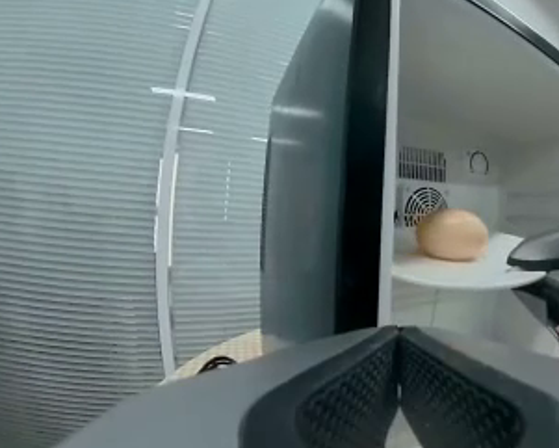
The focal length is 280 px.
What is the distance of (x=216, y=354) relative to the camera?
22.50 inches

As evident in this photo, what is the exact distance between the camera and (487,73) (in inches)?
7.51

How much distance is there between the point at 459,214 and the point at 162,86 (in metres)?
0.89

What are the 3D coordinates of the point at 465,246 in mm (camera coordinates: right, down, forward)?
(148, 22, 194)

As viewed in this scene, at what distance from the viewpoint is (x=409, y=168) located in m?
0.36

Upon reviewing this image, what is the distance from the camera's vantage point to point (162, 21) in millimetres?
784

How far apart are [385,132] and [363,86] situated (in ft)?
0.08

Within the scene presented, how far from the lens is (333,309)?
0.420 ft

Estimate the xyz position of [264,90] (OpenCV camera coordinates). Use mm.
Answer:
(-67, -425, 876)

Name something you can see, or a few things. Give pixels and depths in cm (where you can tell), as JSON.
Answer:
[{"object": "plate", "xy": [483, 264]}, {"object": "egg", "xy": [452, 233], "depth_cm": 19.8}]

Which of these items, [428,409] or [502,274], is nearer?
[428,409]

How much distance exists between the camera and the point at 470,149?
14.58 inches

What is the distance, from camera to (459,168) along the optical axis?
0.37 metres

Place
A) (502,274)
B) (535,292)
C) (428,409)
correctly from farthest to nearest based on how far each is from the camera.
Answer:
(502,274)
(535,292)
(428,409)

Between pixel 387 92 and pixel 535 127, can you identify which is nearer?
pixel 387 92

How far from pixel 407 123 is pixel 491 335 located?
1.353 feet

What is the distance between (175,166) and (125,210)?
0.19 meters

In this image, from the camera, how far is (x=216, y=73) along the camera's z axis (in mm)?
842
